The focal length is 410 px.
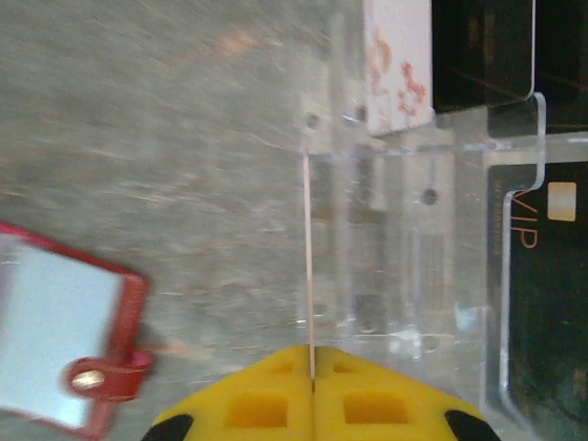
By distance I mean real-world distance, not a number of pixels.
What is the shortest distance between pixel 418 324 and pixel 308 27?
0.16 meters

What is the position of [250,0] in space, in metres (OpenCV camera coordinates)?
(-0.022, -0.111, 0.204)

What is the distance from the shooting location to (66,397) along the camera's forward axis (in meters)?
0.24

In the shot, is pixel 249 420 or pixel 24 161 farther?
pixel 24 161

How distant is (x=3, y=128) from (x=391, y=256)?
0.22 metres

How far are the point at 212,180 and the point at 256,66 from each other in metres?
0.06

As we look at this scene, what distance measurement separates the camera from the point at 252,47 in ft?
0.68

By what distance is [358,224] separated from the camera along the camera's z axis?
21.2 cm

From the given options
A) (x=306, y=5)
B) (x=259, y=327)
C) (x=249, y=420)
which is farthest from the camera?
(x=259, y=327)

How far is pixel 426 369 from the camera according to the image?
0.22 metres

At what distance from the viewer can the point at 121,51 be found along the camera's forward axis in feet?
0.71

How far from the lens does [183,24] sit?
0.21 m

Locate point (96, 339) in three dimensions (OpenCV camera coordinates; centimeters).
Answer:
(-11.1, 6.7, 23.7)

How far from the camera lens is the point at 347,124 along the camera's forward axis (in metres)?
0.21

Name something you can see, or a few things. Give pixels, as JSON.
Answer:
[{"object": "credit card", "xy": [310, 257]}, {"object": "clear tray", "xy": [425, 226]}]

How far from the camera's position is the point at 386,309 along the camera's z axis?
21.6 centimetres

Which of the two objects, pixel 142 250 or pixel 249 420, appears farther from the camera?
pixel 142 250

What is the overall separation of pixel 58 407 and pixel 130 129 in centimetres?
16.4
